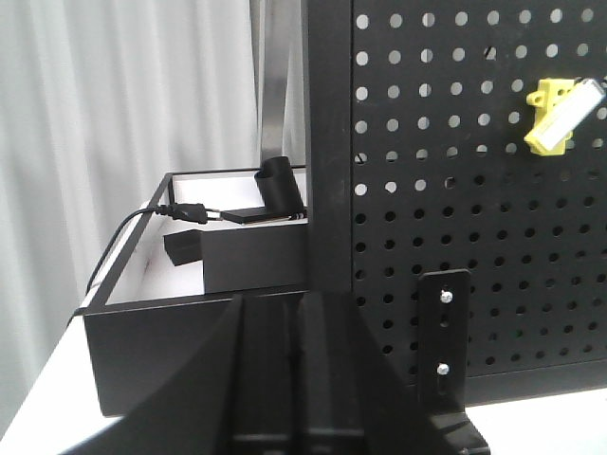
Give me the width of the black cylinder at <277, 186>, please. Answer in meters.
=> around 0.045 meters
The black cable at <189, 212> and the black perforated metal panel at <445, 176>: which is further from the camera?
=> the black cable
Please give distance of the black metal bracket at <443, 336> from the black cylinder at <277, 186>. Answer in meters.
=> around 0.338 meters
